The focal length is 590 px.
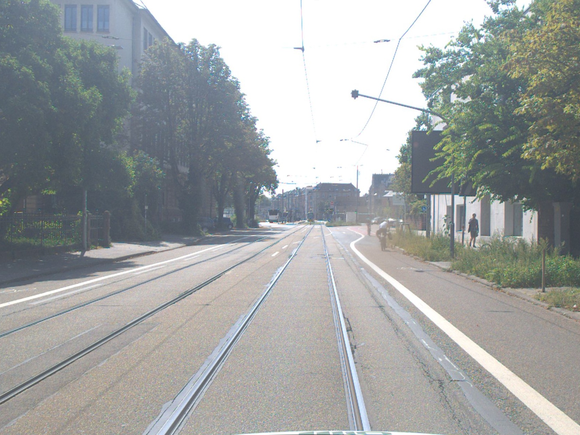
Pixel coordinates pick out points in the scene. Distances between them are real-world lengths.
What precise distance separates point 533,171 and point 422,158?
1079 centimetres

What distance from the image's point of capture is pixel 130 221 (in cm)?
3667

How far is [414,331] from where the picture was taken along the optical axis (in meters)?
7.94

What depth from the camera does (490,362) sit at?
6307 millimetres

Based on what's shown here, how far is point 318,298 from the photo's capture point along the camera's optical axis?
11482 millimetres

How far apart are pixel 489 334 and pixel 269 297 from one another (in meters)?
4.79

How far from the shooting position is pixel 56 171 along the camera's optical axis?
77.1 feet

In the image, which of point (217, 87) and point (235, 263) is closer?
point (235, 263)

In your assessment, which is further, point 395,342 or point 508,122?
point 508,122

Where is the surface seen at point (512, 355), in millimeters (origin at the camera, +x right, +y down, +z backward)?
(2579, 1528, -6704)

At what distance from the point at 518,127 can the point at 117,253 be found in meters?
17.0

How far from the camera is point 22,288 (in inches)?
558

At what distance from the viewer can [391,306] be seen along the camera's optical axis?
1044cm

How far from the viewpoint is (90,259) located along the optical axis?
22.3 m

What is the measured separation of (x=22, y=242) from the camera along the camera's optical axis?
24.3m

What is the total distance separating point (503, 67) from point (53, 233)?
22.9 meters

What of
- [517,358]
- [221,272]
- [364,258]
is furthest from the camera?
[364,258]

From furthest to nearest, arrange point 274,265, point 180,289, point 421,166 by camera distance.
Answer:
1. point 421,166
2. point 274,265
3. point 180,289

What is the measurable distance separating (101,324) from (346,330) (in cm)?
358

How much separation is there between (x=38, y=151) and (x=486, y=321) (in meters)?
15.4

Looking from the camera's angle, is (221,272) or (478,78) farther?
(478,78)

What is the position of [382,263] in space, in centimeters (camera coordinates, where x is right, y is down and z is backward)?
(333, 158, -2101)

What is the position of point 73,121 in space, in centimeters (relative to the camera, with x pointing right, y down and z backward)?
(-761, -319, -2087)
